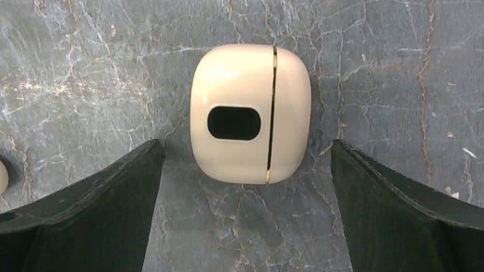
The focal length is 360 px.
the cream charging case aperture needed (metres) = 0.04
